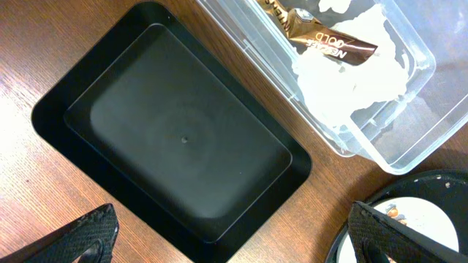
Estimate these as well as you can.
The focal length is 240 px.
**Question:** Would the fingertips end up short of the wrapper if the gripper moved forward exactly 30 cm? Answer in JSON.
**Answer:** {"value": false}

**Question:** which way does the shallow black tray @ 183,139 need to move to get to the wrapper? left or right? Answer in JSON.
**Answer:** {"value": "right"}

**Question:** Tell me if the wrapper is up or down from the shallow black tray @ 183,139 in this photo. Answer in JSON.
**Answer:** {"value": "up"}

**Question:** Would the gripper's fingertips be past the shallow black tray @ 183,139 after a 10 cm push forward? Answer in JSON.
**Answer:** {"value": false}

